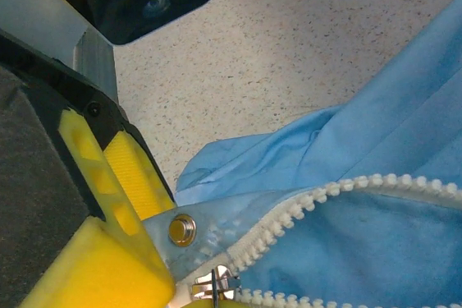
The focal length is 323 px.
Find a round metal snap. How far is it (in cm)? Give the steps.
Location: (181, 230)
Endpoints: (182, 214), (182, 246)
Apparent size = 246 − 214 = 32 px
Real size ≈ 1.1 cm
Distance from the camera = focal length × real size / apparent size = 323 × 1.1 / 32 = 11.1 cm
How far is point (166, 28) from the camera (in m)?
0.420
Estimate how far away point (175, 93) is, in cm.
35.4
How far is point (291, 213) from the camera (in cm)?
10.7
